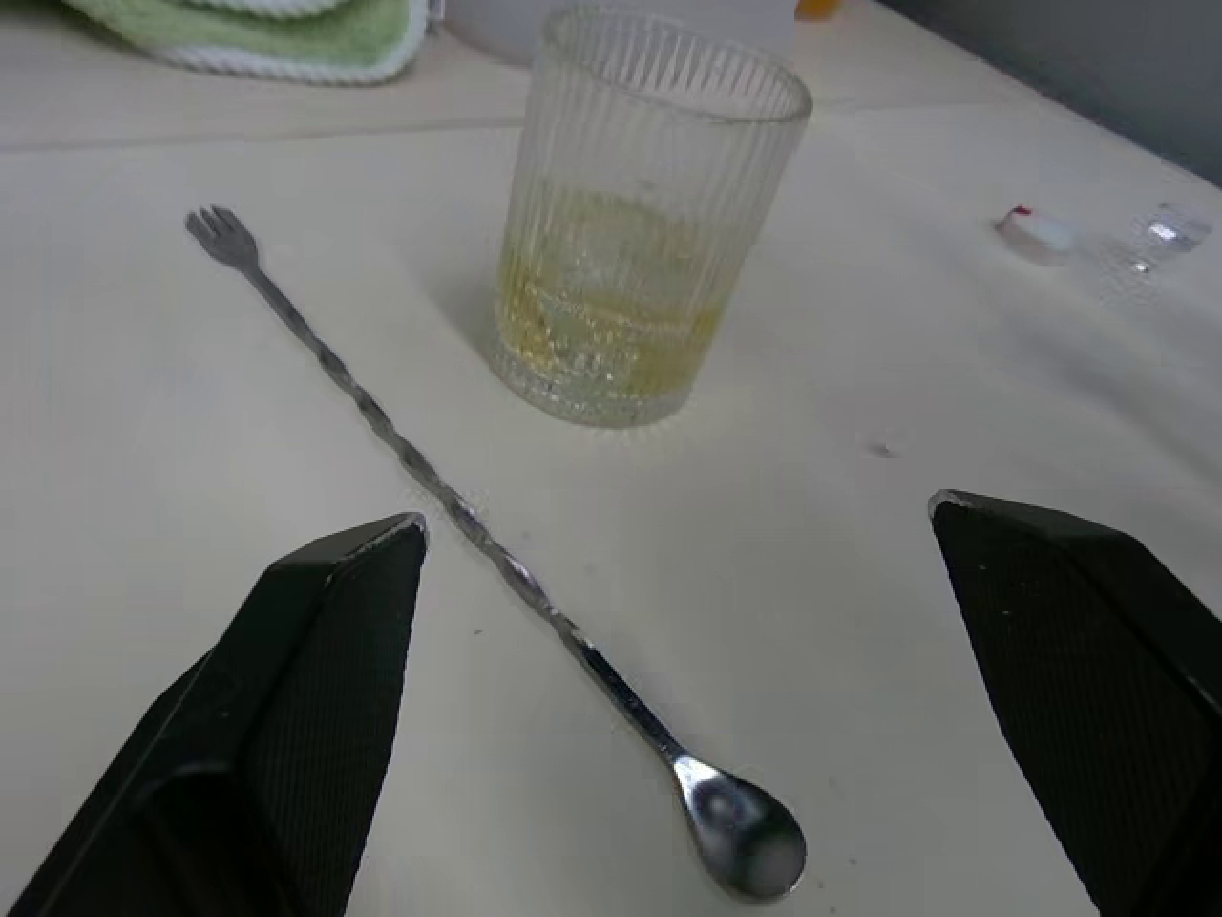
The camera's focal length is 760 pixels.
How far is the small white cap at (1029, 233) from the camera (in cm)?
37.5
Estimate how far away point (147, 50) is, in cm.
30.6
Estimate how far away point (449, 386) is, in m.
0.224
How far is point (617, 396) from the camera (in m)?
0.209
